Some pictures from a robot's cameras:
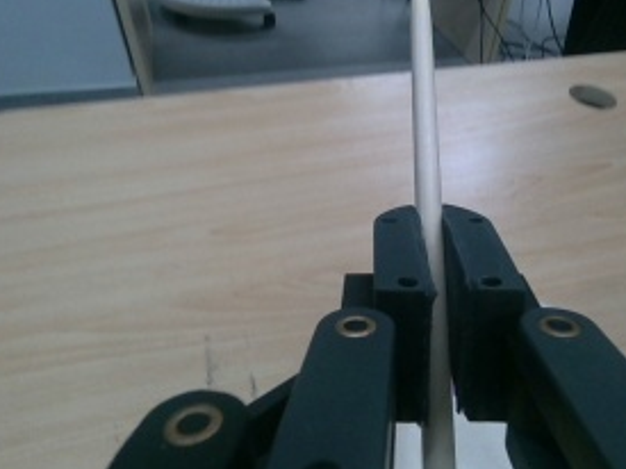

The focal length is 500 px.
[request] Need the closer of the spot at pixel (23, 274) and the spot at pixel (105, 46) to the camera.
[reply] The spot at pixel (23, 274).
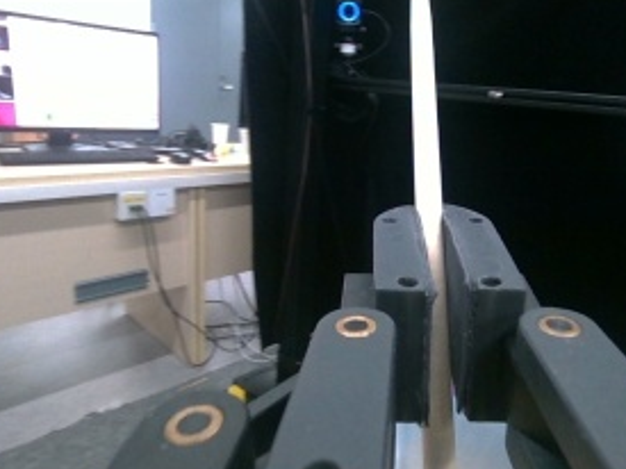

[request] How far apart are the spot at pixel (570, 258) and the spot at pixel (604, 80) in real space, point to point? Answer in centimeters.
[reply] 40.2 centimeters.
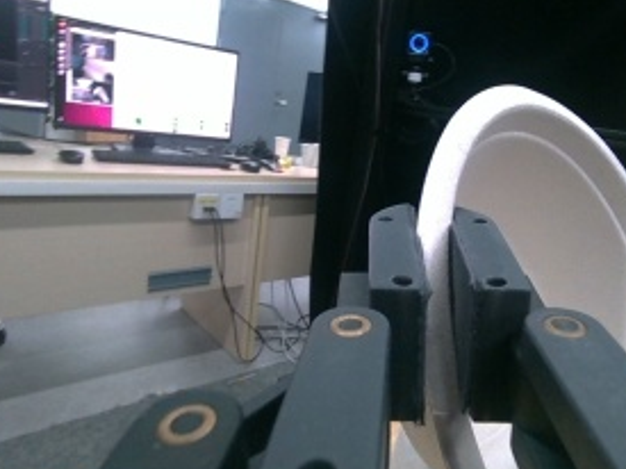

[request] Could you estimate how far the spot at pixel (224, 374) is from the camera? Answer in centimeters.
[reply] 187.9 centimeters.
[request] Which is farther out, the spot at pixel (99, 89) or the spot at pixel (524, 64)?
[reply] The spot at pixel (99, 89).
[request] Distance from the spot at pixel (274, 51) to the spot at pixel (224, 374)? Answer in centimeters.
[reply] 379.1 centimeters.
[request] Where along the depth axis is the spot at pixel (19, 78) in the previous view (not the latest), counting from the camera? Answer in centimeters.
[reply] 161.8 centimeters.
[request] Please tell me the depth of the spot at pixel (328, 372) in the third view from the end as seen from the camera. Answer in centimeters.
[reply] 6.3 centimeters.
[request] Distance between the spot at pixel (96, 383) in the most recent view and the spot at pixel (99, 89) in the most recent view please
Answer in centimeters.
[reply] 97.9 centimeters.
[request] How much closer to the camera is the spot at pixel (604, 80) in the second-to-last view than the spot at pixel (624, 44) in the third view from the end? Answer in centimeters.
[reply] 39.4 centimeters.
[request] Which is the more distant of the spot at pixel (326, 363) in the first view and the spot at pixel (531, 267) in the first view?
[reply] The spot at pixel (531, 267) in the first view.
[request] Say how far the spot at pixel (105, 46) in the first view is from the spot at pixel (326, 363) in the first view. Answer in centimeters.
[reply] 157.0 centimeters.
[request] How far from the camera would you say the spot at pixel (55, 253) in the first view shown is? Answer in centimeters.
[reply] 33.0 centimeters.
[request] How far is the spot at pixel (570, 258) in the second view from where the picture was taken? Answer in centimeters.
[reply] 108.5 centimeters.
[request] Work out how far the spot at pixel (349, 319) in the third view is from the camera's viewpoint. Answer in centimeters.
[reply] 7.4 centimeters.
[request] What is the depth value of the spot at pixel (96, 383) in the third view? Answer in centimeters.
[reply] 175.6 centimeters.
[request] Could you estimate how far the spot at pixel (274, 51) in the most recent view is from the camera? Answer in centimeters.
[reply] 488.4 centimeters.
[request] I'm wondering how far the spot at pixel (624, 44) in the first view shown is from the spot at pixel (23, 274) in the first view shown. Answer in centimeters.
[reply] 162.6 centimeters.
